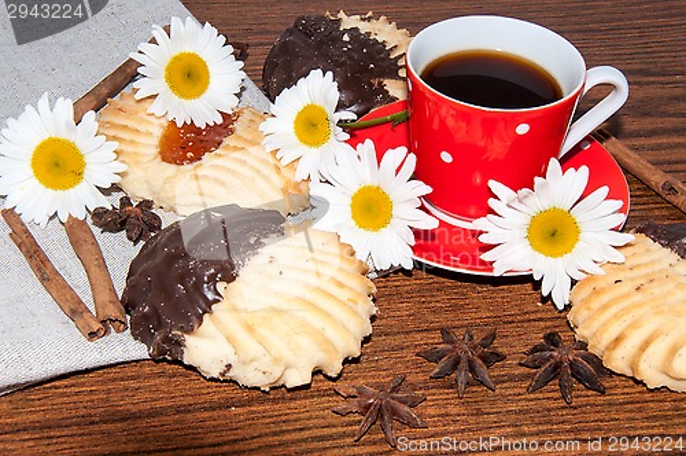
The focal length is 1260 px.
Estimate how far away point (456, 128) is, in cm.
47.1
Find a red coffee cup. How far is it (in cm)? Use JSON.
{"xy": [491, 129], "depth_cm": 46.5}
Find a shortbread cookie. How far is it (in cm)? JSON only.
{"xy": [249, 298], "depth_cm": 44.8}
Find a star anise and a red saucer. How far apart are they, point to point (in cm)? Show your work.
Star anise: pixel (382, 407), depth ≈ 44.5 cm
Red saucer: pixel (467, 239), depth ≈ 49.1 cm
Gap in the image plane ≈ 6.8 cm
Depth gap = 49.1 - 44.5 = 4.6 cm
Straight-line distance = sqrt(gap in the image plane^2 + depth gap^2) = sqrt(6.8^2 + 4.6^2) = 8.2 cm
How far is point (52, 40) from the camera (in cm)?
58.7
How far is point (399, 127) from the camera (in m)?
0.531
